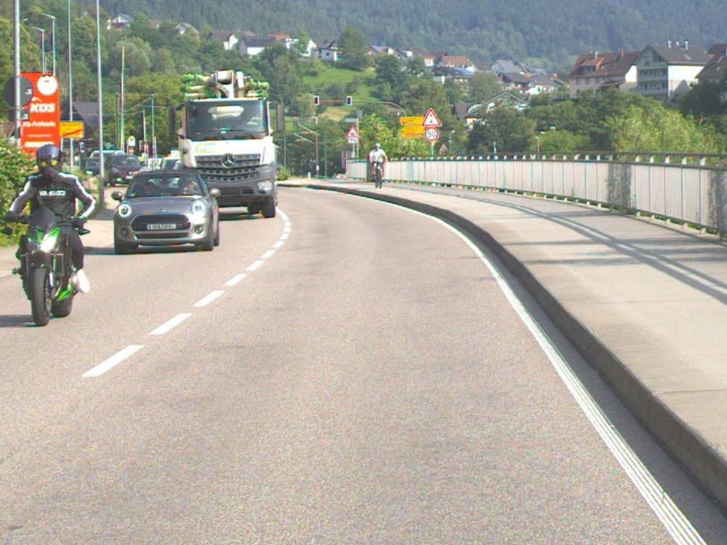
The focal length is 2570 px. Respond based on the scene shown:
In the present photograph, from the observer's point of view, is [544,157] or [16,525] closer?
[16,525]

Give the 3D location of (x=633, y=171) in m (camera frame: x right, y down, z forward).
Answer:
(5.48, -2.04, 51.98)

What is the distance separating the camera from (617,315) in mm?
20731

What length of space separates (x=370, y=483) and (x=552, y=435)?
2.27 meters

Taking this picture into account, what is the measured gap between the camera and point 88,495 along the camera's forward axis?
11735 mm

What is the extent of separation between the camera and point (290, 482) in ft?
39.9

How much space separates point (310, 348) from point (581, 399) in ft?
15.5

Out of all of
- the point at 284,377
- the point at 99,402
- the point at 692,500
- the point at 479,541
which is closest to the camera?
the point at 479,541

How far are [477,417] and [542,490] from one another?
124 inches

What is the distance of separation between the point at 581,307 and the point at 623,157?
31.9 meters

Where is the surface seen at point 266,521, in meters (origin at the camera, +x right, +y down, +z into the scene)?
(-0.40, 1.03, 10.77)

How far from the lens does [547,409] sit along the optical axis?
1536 centimetres

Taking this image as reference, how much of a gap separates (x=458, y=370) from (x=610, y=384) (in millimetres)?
1541

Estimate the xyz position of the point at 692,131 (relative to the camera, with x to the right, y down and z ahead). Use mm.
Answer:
(6274, -2664, 48864)

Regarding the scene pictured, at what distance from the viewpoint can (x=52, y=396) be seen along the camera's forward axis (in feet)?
54.7

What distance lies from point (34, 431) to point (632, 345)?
480 centimetres

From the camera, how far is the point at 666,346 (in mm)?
17377

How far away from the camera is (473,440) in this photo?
45.3ft

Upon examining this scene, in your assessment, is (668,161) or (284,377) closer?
(284,377)

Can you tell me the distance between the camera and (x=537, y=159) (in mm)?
74228

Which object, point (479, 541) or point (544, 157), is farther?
point (544, 157)

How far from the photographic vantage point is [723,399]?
13.9 metres

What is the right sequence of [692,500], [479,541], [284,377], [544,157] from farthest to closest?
[544,157] > [284,377] > [692,500] > [479,541]
